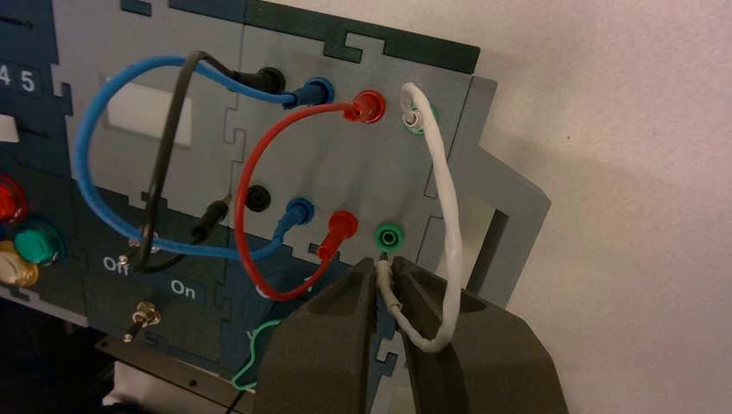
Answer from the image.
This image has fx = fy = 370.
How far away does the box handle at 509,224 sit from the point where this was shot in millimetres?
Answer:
153 millimeters
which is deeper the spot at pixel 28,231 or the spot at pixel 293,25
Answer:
the spot at pixel 28,231
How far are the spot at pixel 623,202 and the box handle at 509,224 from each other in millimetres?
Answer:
112 millimeters
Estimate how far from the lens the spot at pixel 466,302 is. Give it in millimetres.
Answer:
79 millimeters
